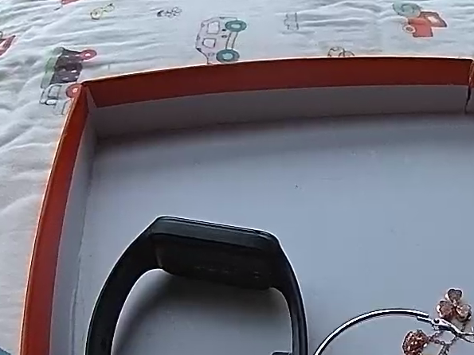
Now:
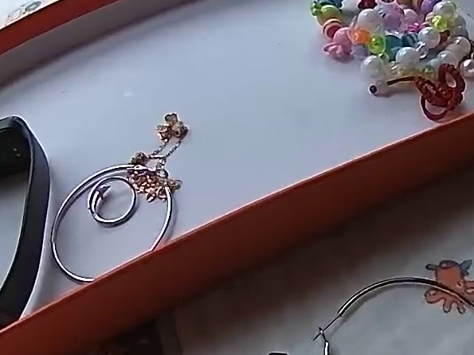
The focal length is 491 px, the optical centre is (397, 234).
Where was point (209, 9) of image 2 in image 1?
[469, 138]
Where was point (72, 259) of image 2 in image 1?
out of view
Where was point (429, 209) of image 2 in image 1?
out of view
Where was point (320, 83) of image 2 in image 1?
out of view
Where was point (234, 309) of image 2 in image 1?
out of view
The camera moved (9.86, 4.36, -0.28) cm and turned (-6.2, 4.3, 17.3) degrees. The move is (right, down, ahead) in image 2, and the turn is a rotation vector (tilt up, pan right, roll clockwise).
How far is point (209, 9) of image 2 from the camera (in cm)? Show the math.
Same point in image 1: (469, 138)
Lens distortion: too large to triangulate
Depth ≈ 22.7 cm
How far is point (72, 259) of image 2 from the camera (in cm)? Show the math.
Same point in image 1: out of view, so can't triangulate
Depth ≈ 14.0 cm
